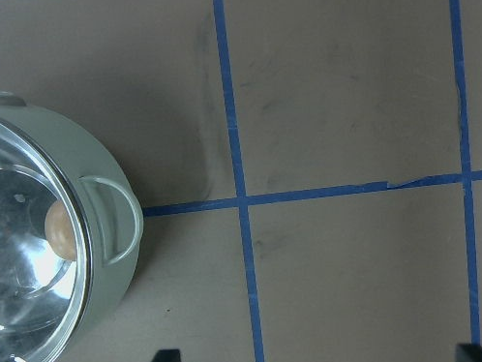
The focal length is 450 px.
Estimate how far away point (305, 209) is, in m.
0.472
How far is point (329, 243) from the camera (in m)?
0.477
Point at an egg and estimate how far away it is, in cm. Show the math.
Position in the image: (58, 229)
Opposite edges: (54, 202), (64, 259)
Span in the image = √((64 - 54)² + (259 - 202)²) = 58 px
True span ≈ 5.2 cm
Distance = focal length · true span / span in the image = 450 · 5.2 / 58 = 40.3 cm
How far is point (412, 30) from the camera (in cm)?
45.2
